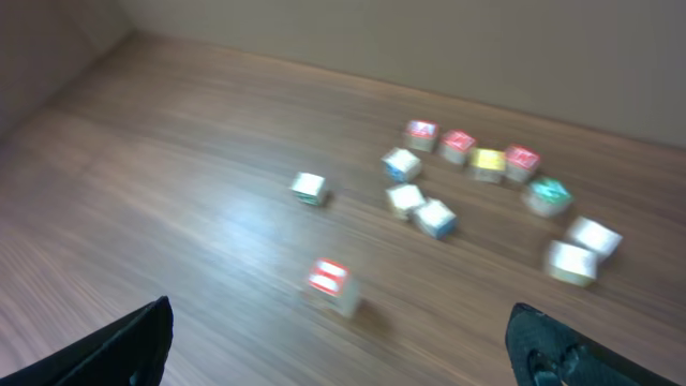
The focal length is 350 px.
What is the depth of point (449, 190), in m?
0.467
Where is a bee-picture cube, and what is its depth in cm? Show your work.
Location: (401, 161)
Edge pixels: (389, 153), (414, 177)
Apparent span = sqrt((414 - 389)^2 + (177 - 153)^2) = 35 px
Actual span: about 4.7 cm
Distance from the camera = focal length * actual span / apparent span = 350 * 4.7 / 35 = 47.0 cm
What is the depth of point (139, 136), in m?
0.631
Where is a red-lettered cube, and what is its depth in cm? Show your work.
Location: (422, 129)
Edge pixels: (405, 131), (436, 138)
Apparent span = sqrt((436 - 405)^2 + (138 - 131)^2) = 32 px
Actual span: about 4.5 cm
Distance from the camera = focal length * actual span / apparent span = 350 * 4.5 / 32 = 49.2 cm
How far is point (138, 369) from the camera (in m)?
0.081
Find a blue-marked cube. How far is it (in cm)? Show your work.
Location: (434, 218)
Edge pixels: (422, 206), (449, 233)
Apparent span = sqrt((449 - 422)^2 + (233 - 206)^2) = 38 px
Actual span: about 4.8 cm
Distance from the camera = focal length * actual span / apparent span = 350 * 4.8 / 38 = 44.2 cm
